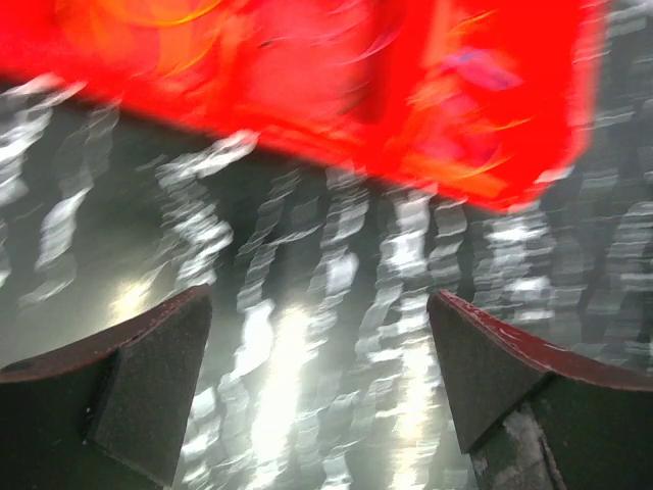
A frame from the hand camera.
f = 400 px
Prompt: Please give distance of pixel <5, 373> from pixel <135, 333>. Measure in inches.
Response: My estimate is 1.2 in.

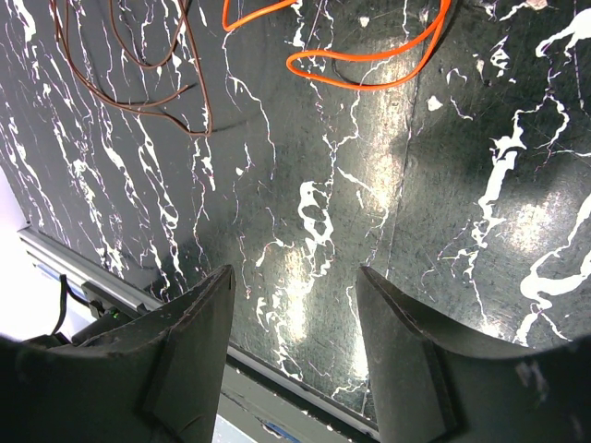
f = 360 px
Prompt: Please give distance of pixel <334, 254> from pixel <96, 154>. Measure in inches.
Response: My estimate is 10.5 in.

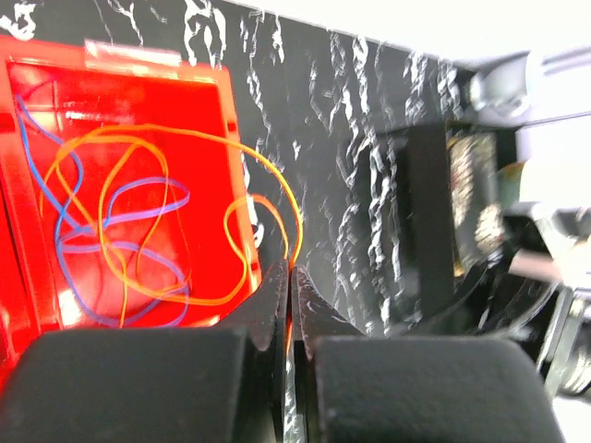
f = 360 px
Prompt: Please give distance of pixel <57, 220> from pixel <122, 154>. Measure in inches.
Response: My estimate is 2.3 in.

